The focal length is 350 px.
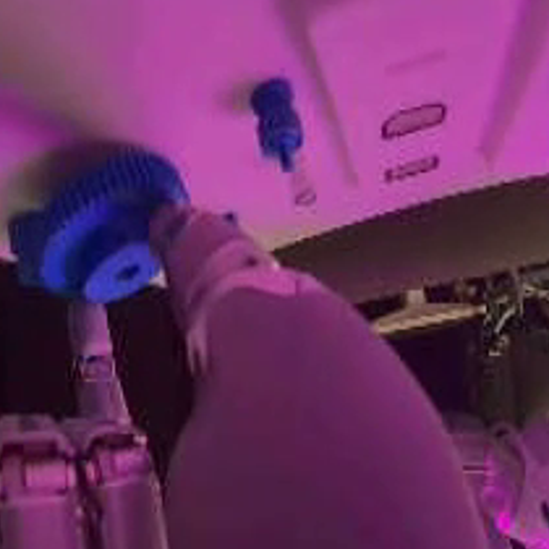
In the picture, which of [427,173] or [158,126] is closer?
[158,126]

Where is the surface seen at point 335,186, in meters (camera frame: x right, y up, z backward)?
(0.032, 0.036, -0.184)

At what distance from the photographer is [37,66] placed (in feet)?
0.23

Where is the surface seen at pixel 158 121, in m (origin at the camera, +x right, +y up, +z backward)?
(-0.035, 0.040, -0.107)

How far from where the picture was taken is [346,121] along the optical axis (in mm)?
121

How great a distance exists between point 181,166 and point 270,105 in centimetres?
4.5

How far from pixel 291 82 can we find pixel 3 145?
89mm

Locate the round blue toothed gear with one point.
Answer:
(95, 226)

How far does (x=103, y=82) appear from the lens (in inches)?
3.30

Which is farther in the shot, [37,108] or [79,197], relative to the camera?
[79,197]

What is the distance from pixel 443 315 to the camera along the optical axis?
1.45 m

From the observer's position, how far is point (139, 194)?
0.12m

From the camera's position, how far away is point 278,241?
0.25m

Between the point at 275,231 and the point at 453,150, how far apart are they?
0.368ft

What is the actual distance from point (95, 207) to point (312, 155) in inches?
3.46

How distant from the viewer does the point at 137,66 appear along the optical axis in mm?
84

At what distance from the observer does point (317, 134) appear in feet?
0.44

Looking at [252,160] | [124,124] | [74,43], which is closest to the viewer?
[74,43]
